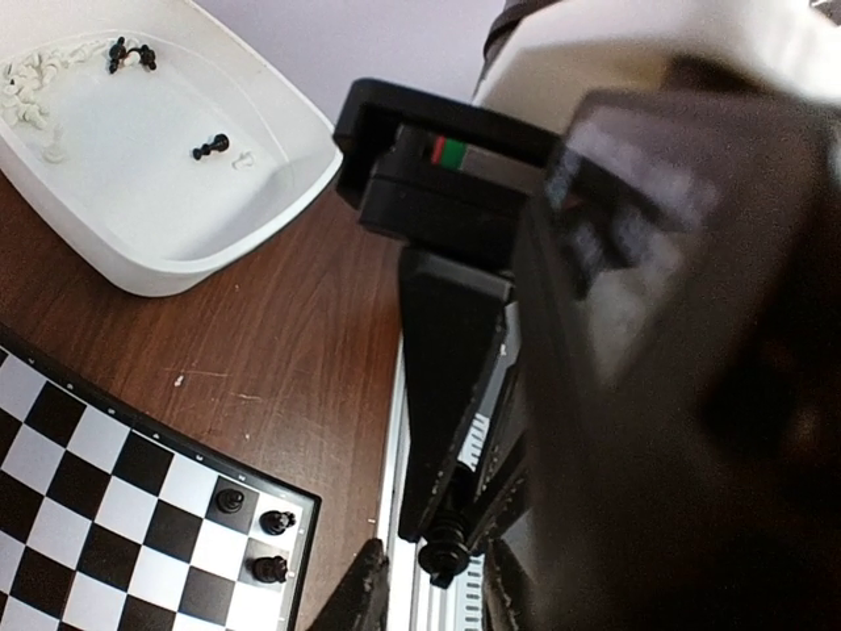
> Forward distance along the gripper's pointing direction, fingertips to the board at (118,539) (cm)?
I'd say 5.8 cm.
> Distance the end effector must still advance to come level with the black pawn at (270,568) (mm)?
89 mm more.
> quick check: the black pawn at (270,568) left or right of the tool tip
I'm going with left.
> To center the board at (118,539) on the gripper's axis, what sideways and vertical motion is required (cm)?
It's 18.1 cm to the left and 10.1 cm down in the gripper's frame.
